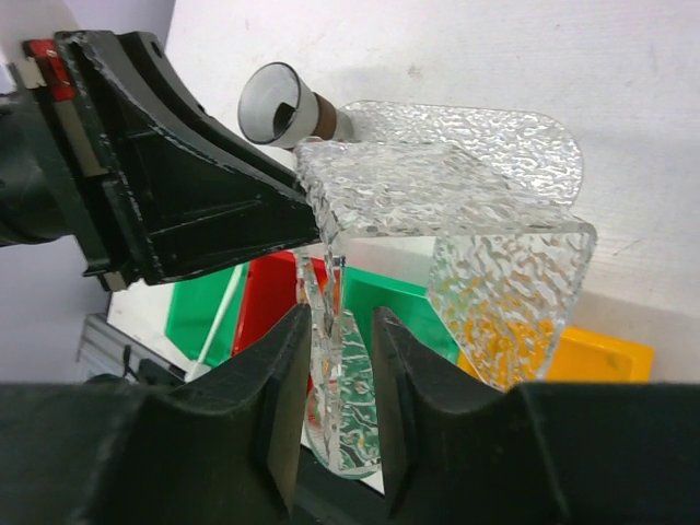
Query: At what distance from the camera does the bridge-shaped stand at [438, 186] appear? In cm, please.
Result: 14.9 cm
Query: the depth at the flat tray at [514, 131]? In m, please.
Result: 0.401 m
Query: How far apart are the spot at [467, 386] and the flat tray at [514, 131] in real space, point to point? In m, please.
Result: 0.378 m
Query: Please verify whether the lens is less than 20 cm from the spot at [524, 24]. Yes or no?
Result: no
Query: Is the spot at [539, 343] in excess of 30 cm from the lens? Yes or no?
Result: no
